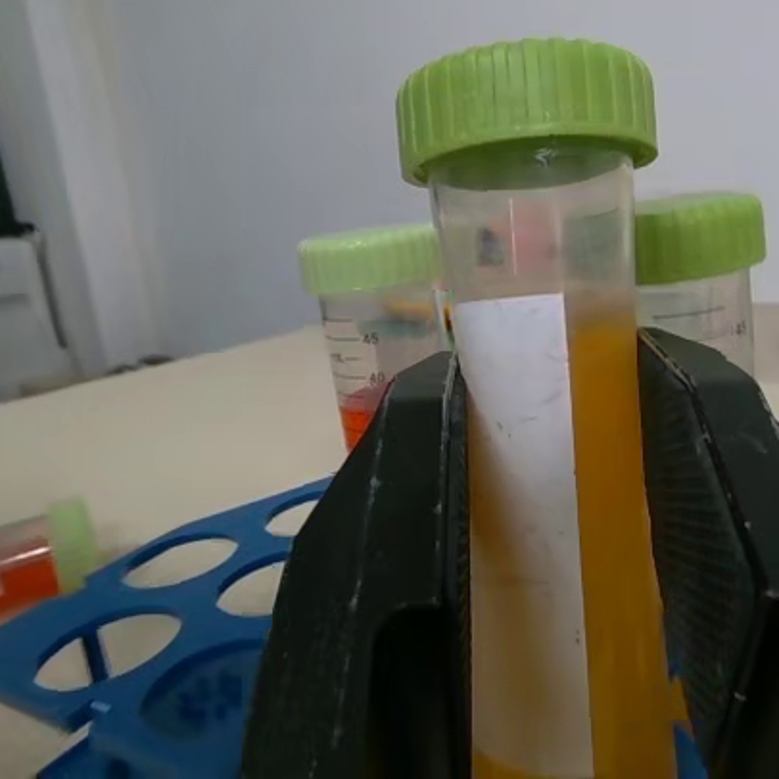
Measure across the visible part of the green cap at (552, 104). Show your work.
Actual size ≈ 3.1 cm
Endpoints: (398, 117), (652, 97)
Size in the image = √((652 - 398)² + (117 - 97)²) = 255 px
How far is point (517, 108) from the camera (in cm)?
8.4
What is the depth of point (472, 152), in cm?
8.7
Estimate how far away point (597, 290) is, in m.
0.088
